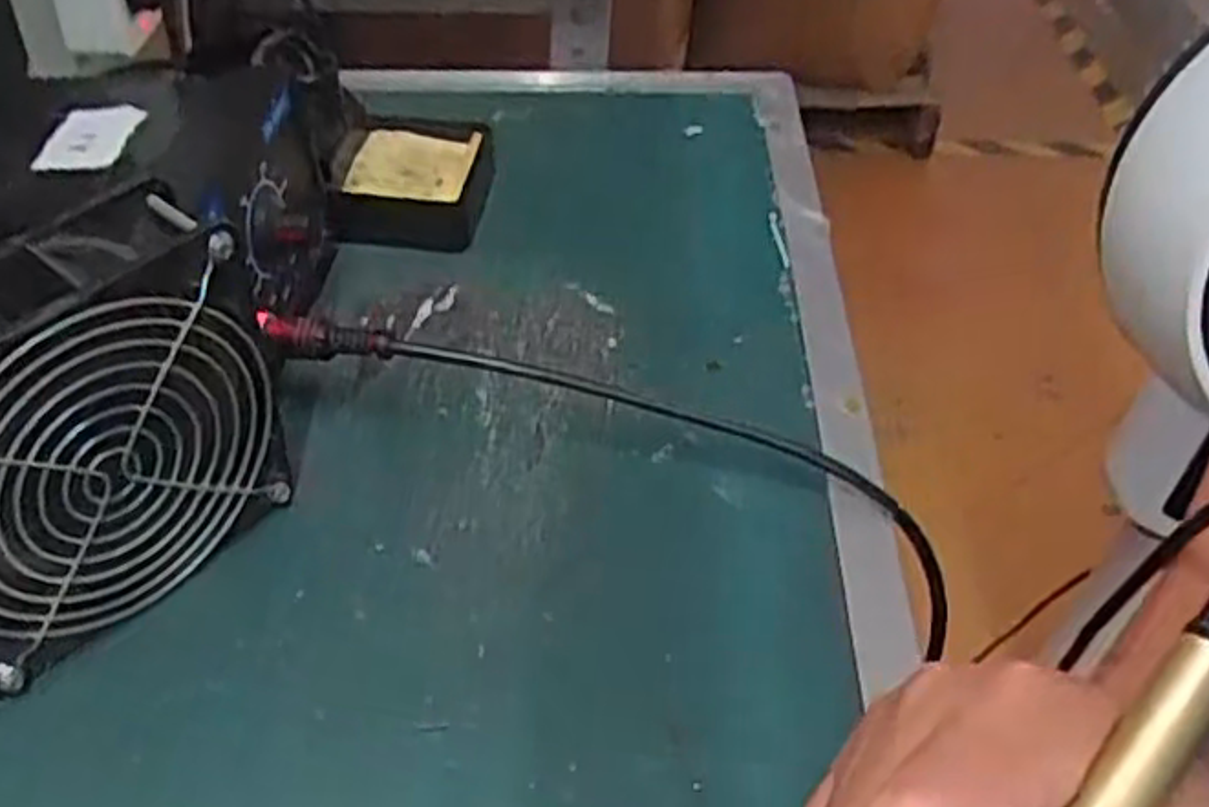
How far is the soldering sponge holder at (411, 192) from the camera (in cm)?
51.4
